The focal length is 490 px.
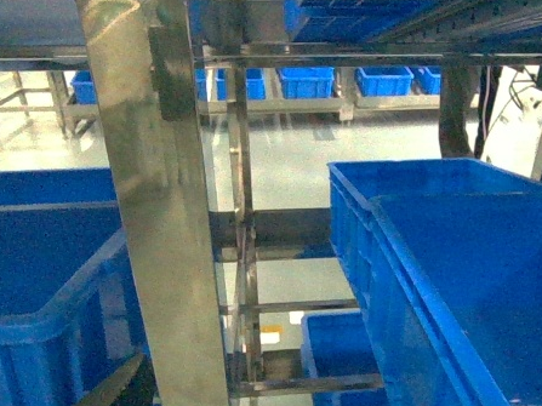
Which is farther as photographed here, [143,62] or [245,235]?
[245,235]

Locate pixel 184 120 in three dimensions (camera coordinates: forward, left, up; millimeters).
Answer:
(199, 33, 32)

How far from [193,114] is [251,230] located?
33.50 inches

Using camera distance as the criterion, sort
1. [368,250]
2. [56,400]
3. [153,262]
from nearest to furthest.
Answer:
1. [153,262]
2. [56,400]
3. [368,250]

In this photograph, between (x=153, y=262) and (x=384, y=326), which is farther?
(x=384, y=326)

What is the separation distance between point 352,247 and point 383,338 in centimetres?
22.8

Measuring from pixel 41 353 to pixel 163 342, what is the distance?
0.159 meters

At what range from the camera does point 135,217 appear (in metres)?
0.216

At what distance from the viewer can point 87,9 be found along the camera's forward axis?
0.184 metres

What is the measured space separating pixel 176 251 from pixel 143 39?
8.8 centimetres

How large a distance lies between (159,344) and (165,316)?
1.9 centimetres

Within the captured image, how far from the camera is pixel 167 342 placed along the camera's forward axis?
0.244 meters

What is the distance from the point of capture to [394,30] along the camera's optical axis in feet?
1.614

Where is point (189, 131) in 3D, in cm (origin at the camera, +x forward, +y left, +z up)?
(20.1, 3.2, 2.8)

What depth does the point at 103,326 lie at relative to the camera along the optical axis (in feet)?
1.488

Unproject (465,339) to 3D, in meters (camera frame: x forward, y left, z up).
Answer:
(0.305, -0.127, -0.090)

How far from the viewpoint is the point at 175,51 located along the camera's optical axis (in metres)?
0.189

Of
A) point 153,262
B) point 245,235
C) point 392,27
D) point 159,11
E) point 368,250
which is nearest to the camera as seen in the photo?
point 159,11

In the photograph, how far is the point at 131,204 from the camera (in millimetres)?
214

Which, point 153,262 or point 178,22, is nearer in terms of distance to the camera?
point 178,22

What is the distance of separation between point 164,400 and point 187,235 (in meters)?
0.103

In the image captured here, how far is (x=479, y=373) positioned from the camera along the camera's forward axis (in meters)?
0.270

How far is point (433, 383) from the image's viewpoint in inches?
12.82
